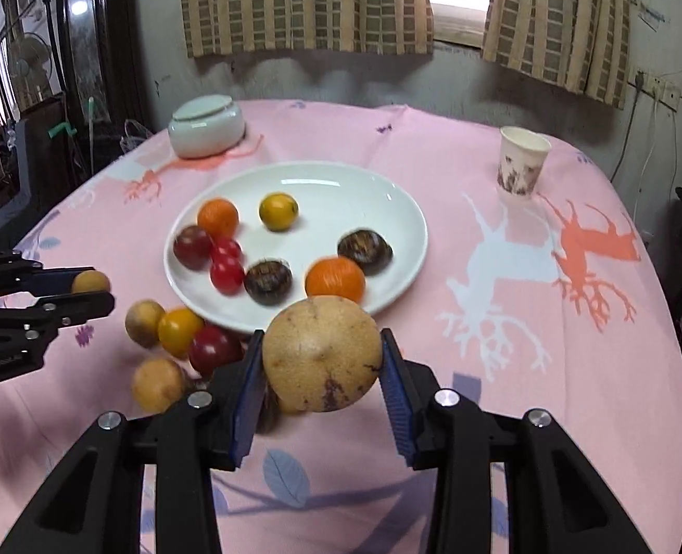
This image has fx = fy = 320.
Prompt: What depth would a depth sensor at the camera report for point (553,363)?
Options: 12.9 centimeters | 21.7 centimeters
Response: 21.7 centimeters

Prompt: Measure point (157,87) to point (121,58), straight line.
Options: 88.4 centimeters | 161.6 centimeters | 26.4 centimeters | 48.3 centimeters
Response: 26.4 centimeters

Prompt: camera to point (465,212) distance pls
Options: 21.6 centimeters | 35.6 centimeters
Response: 35.6 centimeters

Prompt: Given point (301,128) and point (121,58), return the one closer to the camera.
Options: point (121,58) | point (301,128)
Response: point (301,128)

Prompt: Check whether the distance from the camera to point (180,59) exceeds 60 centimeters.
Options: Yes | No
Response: Yes

